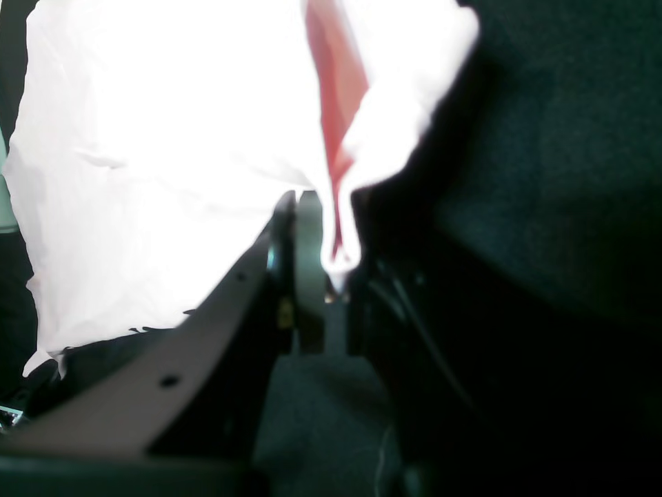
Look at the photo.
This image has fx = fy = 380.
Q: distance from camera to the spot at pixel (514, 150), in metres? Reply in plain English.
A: In camera coordinates, the spot at pixel (514, 150) has a depth of 0.110 meters.
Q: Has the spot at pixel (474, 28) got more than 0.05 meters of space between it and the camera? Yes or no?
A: yes
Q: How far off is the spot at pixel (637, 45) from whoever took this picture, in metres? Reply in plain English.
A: Judging by eye, the spot at pixel (637, 45) is 0.089 meters from the camera.
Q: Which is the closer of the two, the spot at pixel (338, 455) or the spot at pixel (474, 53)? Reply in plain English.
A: Between the spot at pixel (338, 455) and the spot at pixel (474, 53), the one closer to the camera is the spot at pixel (474, 53).
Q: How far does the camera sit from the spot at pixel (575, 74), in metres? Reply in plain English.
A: From the lens, the spot at pixel (575, 74) is about 0.098 meters away.
